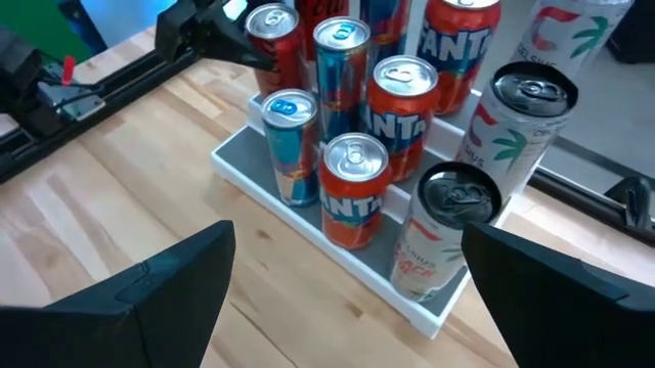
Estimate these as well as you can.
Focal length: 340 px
Q1. With y measured downward from the top of the image, whose center has the lower y number, the blue-tabbed can at 290,110 or the slim black-topped can at 455,195?
A1. The blue-tabbed can.

Q2. If a robot asked for the leftmost of the blue-tabbed can at 290,110 and the slim black-topped can at 455,195 picked the blue-tabbed can at 290,110, did it make a mistake?
A2. No.

Q3. Knock the blue-tabbed can at 290,110 into the slim black-topped can at 455,195: which way does the slim black-topped can at 455,195 go on camera, right or left?
A3. Right.

Q4. Turned a quarter turn counterclockwise, would the red Fanta can at 461,21 sit above the blue-and-silver can at 342,34 in the picture?
A4. Yes.

Q5. If this photo were mirrored left-to-right, would the blue-and-silver can at 342,34 then appear to the left of the red Fanta can at 461,21?
A5. No.

Q6. If you spun the picture half a turn, which of the slim black-topped can at 455,195 or the red Fanta can at 461,21 would sit lower in the frame?
A6. The red Fanta can.

